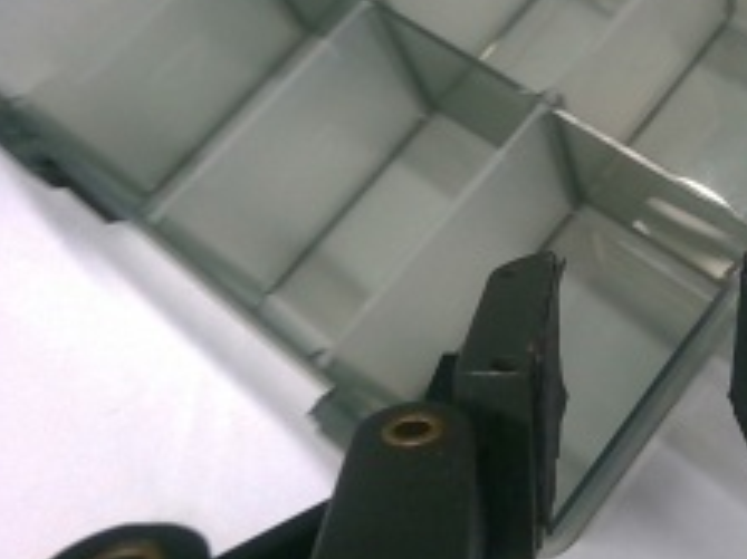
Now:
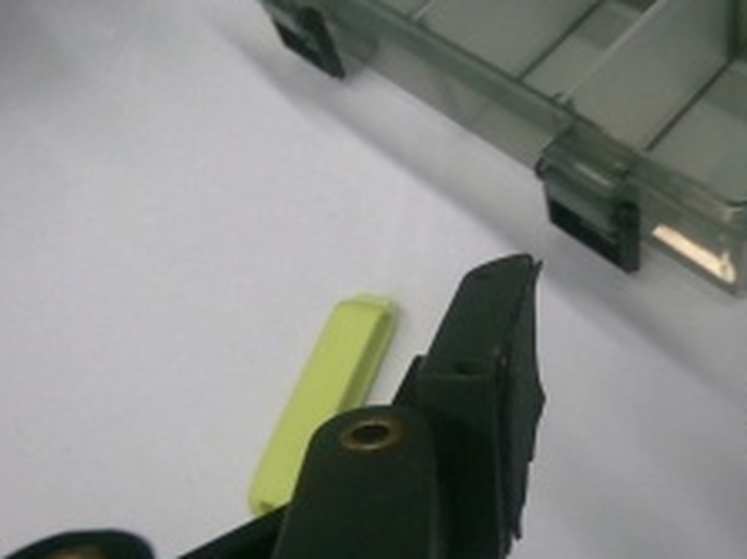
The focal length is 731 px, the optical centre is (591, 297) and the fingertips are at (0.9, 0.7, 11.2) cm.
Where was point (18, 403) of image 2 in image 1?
out of view
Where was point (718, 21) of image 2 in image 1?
[550, 173]
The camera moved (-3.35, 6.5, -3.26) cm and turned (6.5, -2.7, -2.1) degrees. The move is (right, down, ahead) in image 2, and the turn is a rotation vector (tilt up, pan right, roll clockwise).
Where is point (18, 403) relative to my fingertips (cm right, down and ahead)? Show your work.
Match in image 1: out of view, so can't triangulate
Depth by eye ≈ 19.5 cm
Right of the camera ≈ -15.5 cm
Down from the camera ≈ 2.9 cm
From the fingertips = (right, down, depth) − fingertips = (-15.5, 2.9, 19.5) − (0.9, 0.7, 11.2) = (-16.4, 2.2, 8.3) cm
Between the fingers? no
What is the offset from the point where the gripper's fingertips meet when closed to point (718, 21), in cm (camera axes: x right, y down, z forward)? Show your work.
Match in image 1: (550, 173)
Lens distortion: small
With the camera's turn undone = (550, 173) rotated by (-6.5, 2.7, 2.1) degrees = (588, 256)
Parallax in y = 256 − 21 = 235 px
Pixels from centre = 256 − 297 = -41 px
Depth = (focal length × move down − pixels from centre × move ahead) ÷ parallax = (731 × 6.5 − (-41) × (-3.26)) ÷ 235 = (4751.5 − 133.66) ÷ 235 = 4617.84 ÷ 235 = 19.7 cm
Right of the camera = (x − centre x) × depth ÷ focal length = (718 − 591) × 19.7 ÷ 731 = 3.4 cm
Down from the camera = (y − centre y) × depth ÷ focal length = (21 − 297) × 19.7 ÷ 731 = -7.4 cm
From the fingertips = (right, down, depth) − fingertips = (3.4, -7.4, 19.7) − (0.9, 0.7, 11.2) = (2.5, -8.1, 8.5) cm
Between the fingers? no
